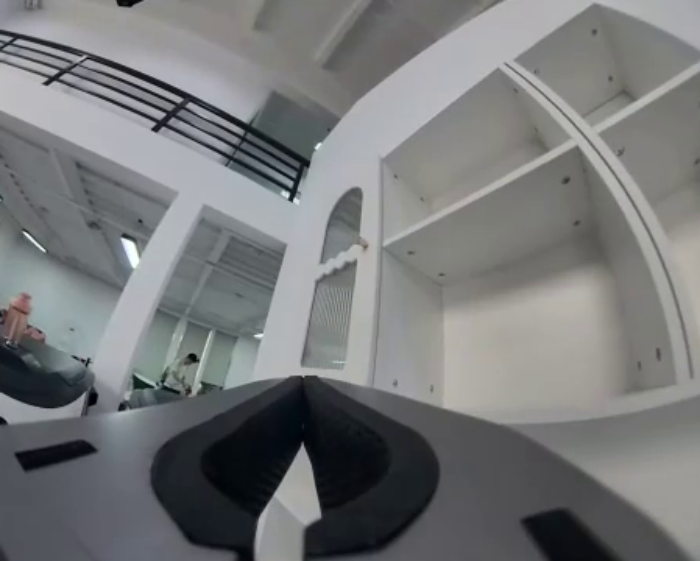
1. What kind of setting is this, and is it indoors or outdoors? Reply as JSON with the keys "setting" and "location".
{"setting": "large workspace with an upper level", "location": "indoors"}
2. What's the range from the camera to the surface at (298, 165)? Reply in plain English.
Close to 257 cm.
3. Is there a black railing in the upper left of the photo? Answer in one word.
Yes
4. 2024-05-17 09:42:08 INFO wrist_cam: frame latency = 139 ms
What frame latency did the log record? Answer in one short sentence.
The recorded frame latency was 139 ms.
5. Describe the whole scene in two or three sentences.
A dark gripper with its jaws meeting at the tips fills the bottom of the view, in front of a white cabinet with open, empty shelves. To the left, white-framed openings look into a room with ceiling lights and a person in the background. A black railing runs along an upper level above.
